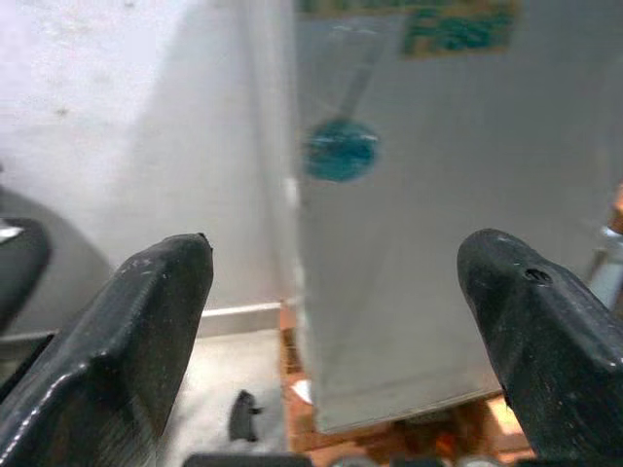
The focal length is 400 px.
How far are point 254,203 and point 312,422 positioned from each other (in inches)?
19.97

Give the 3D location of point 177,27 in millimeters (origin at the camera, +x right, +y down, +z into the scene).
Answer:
(-268, -400, 761)

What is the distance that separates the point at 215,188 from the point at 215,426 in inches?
21.78

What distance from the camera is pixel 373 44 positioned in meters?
0.36

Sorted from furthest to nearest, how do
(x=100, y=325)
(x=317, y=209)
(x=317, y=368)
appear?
(x=317, y=368)
(x=317, y=209)
(x=100, y=325)

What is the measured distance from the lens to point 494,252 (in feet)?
0.28

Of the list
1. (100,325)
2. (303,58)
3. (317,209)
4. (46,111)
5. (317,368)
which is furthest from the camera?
(46,111)

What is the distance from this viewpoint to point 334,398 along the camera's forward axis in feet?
2.12

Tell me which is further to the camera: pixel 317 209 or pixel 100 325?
pixel 317 209

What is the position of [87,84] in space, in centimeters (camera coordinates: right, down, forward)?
(-46.1, -30.1, 78.8)

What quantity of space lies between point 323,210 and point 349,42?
17.6 cm

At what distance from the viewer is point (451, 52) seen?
0.38 m

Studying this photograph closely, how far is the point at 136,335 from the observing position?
0.206 feet

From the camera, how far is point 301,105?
0.39 metres

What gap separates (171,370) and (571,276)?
0.08 m

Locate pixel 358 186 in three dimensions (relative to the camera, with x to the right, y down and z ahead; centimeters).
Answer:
(4.8, -5.3, 44.3)

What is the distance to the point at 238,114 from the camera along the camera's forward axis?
2.829 ft

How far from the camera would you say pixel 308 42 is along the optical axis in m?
0.35

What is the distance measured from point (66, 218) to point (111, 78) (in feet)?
1.14

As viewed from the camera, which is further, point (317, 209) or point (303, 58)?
point (317, 209)

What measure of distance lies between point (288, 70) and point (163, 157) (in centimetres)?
58.9

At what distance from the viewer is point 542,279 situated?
7.3cm

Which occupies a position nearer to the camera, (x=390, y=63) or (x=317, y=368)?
(x=390, y=63)
